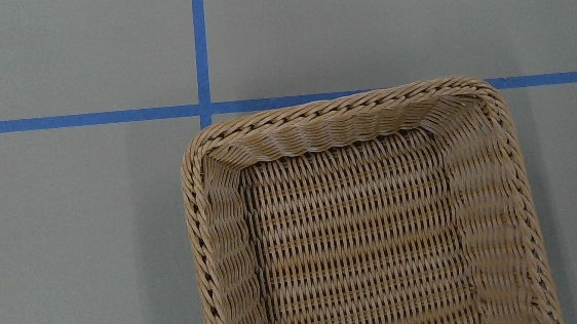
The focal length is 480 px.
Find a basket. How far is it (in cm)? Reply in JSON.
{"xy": [372, 212], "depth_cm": 39.2}
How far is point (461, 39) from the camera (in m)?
0.440
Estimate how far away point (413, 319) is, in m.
0.381
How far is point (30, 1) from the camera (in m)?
0.428
